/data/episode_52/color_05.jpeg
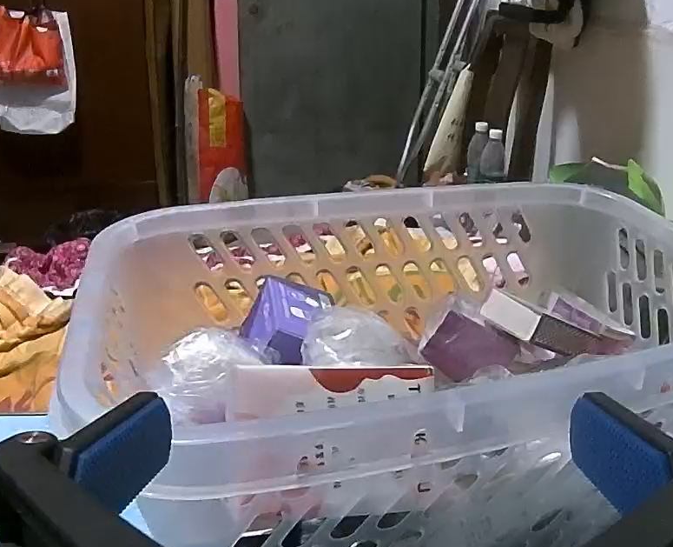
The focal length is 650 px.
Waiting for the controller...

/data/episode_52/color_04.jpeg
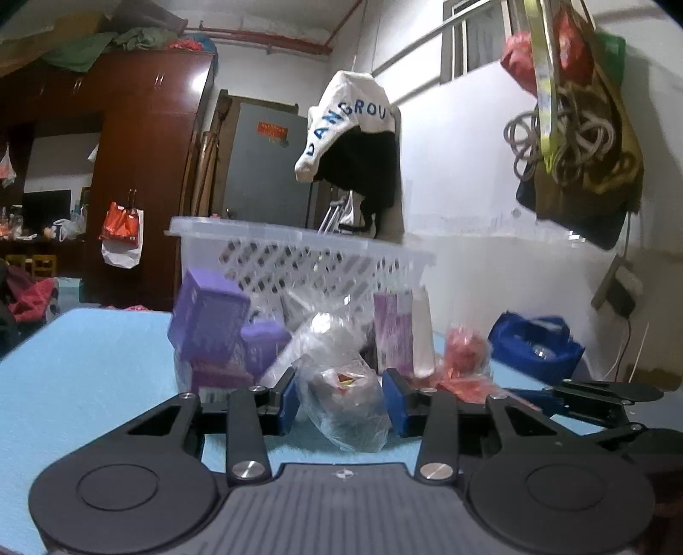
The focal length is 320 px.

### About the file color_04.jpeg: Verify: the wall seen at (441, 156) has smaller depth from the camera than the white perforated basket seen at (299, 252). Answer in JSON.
{"value": false}

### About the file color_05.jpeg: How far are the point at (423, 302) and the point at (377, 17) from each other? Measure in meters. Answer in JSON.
{"value_m": 2.33}

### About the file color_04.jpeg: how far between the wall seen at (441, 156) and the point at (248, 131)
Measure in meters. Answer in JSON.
{"value_m": 1.93}

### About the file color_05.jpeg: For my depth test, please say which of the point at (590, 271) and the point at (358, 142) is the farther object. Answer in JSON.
{"value": "point at (358, 142)"}

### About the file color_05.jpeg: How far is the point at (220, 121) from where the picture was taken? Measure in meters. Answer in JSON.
{"value_m": 2.38}

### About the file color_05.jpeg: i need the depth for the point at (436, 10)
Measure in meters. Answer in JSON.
{"value_m": 2.47}

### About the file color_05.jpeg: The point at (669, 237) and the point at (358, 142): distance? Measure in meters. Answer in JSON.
{"value_m": 2.38}

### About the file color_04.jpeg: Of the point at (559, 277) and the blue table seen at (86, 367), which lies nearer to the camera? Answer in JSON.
{"value": "blue table seen at (86, 367)"}

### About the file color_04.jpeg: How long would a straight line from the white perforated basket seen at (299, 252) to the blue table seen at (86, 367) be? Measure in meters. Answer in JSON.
{"value_m": 0.22}

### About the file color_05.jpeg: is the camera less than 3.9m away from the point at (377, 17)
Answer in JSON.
{"value": true}

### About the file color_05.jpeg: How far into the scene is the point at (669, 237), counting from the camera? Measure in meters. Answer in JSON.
{"value_m": 0.30}

